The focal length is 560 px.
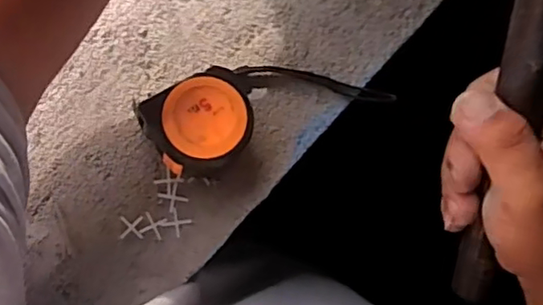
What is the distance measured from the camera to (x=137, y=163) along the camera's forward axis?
15.67 inches

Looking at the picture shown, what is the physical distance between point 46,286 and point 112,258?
0.052 m

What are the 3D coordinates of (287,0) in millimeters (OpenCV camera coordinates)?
(7, -112, 453)

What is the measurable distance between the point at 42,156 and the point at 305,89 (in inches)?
7.86

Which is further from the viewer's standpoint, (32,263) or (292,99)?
(292,99)

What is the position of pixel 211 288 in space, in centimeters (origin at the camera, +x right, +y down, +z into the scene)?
(-4.7, 10.7, 43.3)

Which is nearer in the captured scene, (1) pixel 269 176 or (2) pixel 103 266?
(2) pixel 103 266

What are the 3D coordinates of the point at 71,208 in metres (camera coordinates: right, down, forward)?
(-0.143, 0.039, 0.379)

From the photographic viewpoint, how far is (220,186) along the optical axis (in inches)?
16.10

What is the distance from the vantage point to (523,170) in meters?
0.333

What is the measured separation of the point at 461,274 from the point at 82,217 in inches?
10.73

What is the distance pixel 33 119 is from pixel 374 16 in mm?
265

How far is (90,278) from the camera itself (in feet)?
1.217

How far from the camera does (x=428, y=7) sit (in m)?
0.474

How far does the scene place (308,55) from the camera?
44.7cm

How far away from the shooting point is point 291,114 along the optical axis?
0.434 m

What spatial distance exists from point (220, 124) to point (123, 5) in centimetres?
13.2

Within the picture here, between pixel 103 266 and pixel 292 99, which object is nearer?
pixel 103 266

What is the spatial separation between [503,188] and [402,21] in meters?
0.175

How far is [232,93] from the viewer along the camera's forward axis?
0.381 metres

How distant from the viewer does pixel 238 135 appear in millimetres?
375
